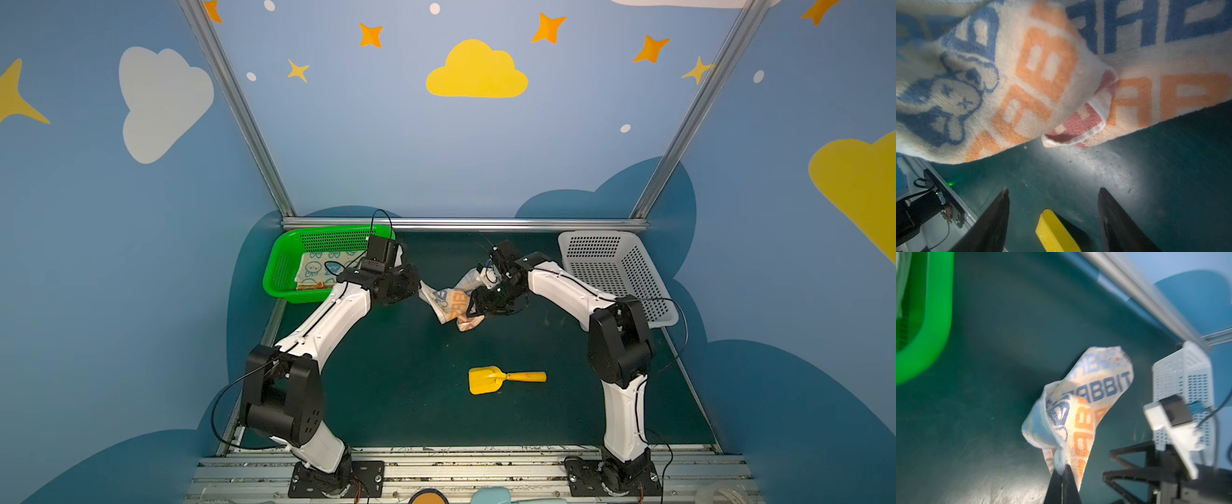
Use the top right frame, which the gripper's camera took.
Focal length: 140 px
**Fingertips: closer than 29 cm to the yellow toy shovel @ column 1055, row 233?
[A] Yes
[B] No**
[A]

